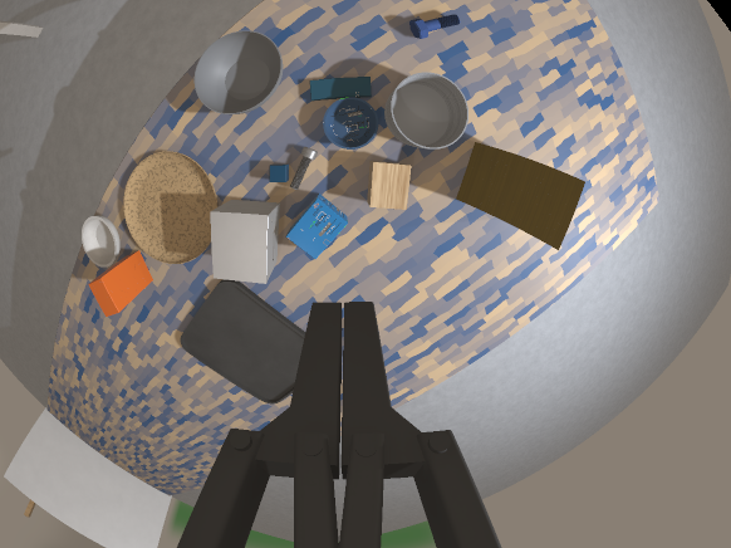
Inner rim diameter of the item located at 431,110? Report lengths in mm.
84 millimeters

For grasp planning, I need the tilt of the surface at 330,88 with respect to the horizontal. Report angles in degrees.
0°

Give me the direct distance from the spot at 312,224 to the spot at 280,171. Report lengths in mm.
75 millimeters

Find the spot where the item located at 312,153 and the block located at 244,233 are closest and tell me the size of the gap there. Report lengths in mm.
27 millimeters

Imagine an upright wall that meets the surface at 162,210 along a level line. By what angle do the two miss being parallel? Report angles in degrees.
90°

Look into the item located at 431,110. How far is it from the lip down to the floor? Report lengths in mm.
53 millimeters

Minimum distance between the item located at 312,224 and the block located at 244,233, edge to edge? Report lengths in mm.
15 millimeters

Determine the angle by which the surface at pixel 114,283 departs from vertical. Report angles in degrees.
0°

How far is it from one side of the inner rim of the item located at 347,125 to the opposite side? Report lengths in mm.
58 millimeters

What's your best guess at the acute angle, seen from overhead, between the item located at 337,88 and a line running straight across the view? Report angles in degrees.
2°

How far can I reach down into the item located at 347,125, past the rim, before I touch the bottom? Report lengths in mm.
18 millimeters

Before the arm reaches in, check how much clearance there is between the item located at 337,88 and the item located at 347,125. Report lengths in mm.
6 millimeters

